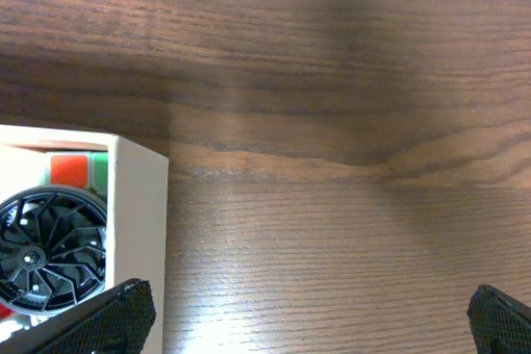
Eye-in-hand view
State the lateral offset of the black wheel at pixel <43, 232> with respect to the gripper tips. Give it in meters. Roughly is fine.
left by 0.10 m

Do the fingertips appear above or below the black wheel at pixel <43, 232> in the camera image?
below

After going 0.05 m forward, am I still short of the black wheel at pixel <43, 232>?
no

